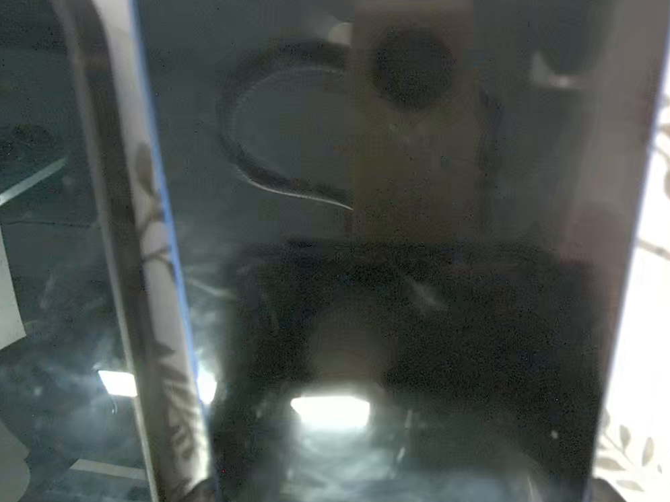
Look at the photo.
[request] Tell me the distance from the camera to the point at 301,183. Report lengths in cm. Roughly is fine. Write numbers in words.
[reply] seven centimetres
[request] Can you tell how far the point at 641,202 is from the camera? Report lengths in cm. Roughly is fine. Write numbers in words.
[reply] seven centimetres
[request] If I'm looking through this camera, how far away is the point at 95,387? Report lengths in cm. Roughly is fine. Write numbers in words.
[reply] nine centimetres
[request] How far does the point at 353,434 lie from the point of view of this shot? Report lengths in cm. Roughly is fine. Write numbers in words.
[reply] eight centimetres
[request] Distance of the point at 133,81 from the lens? Report lengths in cm. Roughly is fine. Write numbers in words.
[reply] seven centimetres
